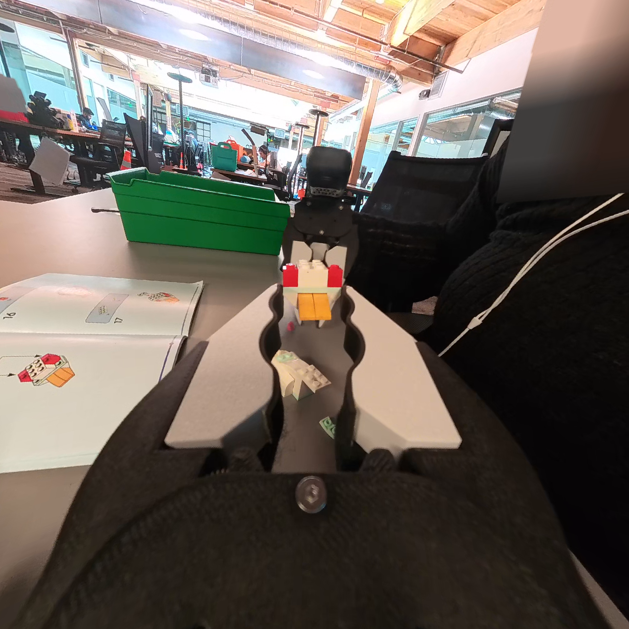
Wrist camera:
Which is nearer to the camera, would you say: the open instruction booklet seen at <85, 391> or the green bin seen at <204, 218>?
Answer:
The open instruction booklet is closer to the camera.
Tell which is farther away: the white body assembly seen at <299, 374> or the grey table seen at <68, 245>.
Answer:
The grey table, by depth.
The loose pale green plate seen at <328, 425> is how far from the camera?
Answer:
The loose pale green plate seen at <328, 425> sits about 19.4 cm away.
Determine whether the spot at pixel <473, 423> or the spot at pixel <144, 209> is closer to the camera.
Answer:
The spot at pixel <473, 423>, it seems.
